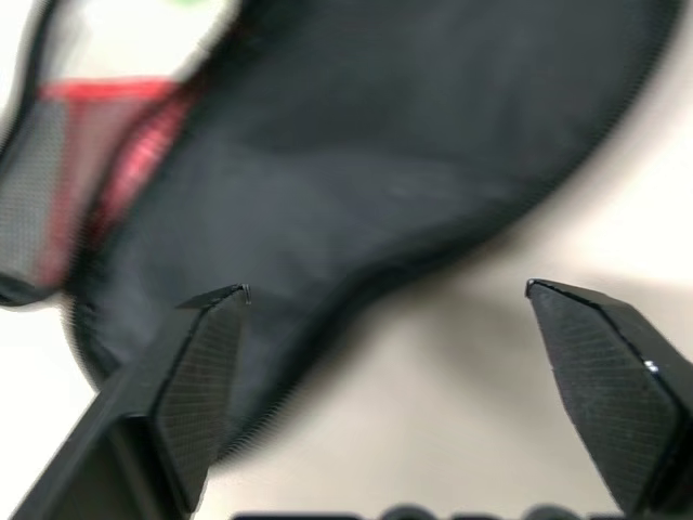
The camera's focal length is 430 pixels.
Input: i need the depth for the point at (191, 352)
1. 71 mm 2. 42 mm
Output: 1
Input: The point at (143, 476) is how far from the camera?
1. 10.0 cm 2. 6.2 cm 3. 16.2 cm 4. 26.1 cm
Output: 2
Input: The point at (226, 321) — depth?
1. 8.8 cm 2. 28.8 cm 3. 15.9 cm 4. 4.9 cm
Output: 1
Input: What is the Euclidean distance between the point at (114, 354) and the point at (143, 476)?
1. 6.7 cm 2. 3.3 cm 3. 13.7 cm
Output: 3
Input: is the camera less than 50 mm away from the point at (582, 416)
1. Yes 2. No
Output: 2
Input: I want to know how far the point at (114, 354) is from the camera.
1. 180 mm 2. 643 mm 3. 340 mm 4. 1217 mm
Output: 1
